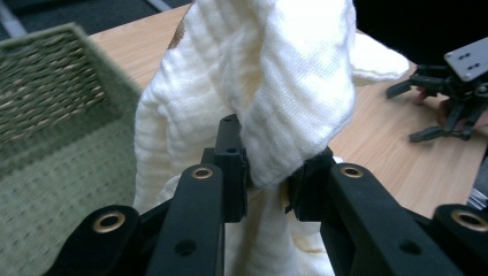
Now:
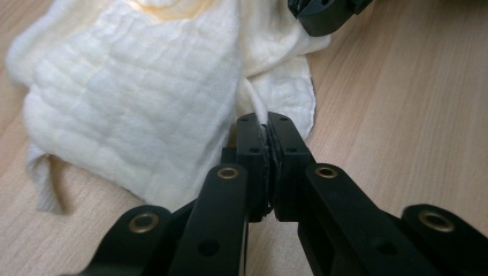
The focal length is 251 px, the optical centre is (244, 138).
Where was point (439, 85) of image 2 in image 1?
[437, 177]
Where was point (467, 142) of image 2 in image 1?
[446, 198]
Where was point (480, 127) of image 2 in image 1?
[452, 195]
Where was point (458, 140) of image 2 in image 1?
[442, 197]
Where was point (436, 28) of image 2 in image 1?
[438, 156]
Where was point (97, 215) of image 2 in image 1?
hidden
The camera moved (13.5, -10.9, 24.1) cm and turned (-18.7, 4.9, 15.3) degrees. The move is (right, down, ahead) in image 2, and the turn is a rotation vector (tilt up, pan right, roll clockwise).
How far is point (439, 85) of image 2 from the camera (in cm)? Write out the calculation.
Same point in image 1: (437, 177)
Lens distortion: small
Without the rotation = (437, 177) rotated by (18.7, -4.9, -15.3) degrees = (403, 47)
Parallax in y = 47 - 85 = -38 px
Pixels from centre = 47 - 138 = -91 px
Depth = (focal length * move down - pixels from centre * move ahead) / parallax = (251 * (-10.9) - (-91) * 24.1) / (-38) = (-2735.9 - (-2193.1)) / (-38) = -542.8 / (-38) = 14.3 cm
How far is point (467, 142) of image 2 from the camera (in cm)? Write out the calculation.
Same point in image 1: (446, 198)
Lens distortion: small
Without the rotation = (446, 198) rotated by (18.7, -4.9, -15.3) degrees = (412, 65)
Parallax in y = 65 - 142 = -77 px
Pixels from centre = 65 - 138 = -73 px
Depth = (focal length * move down - pixels from centre * move ahead) / parallax = (251 * (-10.9) - (-73) * 24.1) / (-77) = (-2735.9 - (-1759.3)) / (-77) = -976.6 / (-77) = 12.7 cm
